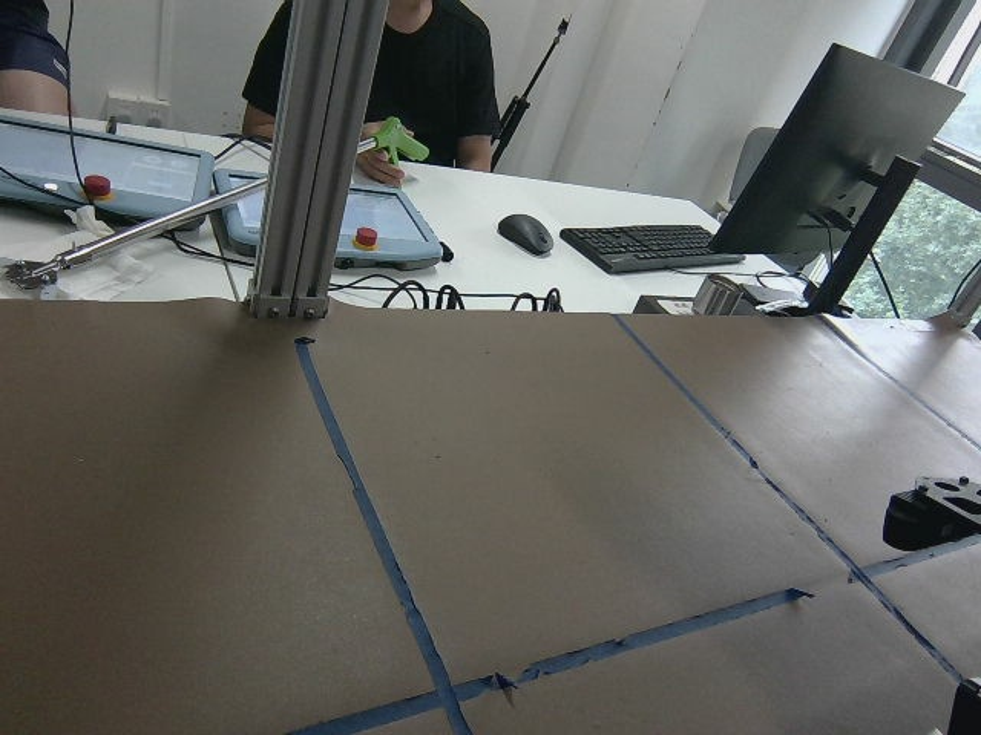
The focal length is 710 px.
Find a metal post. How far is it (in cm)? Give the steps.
Position in the image: (334, 37)
Edges: (275, 151), (353, 163)
Size in pixels = √((353 − 275)² + (163 − 151)²) = 79 px
Actual size ≈ 6.1 cm
Depth = focal length × actual size / size in pixels = 710 × 6.1 / 79 = 54.8 cm
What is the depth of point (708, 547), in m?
0.573
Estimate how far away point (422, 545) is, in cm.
48.4
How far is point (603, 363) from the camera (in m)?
0.764
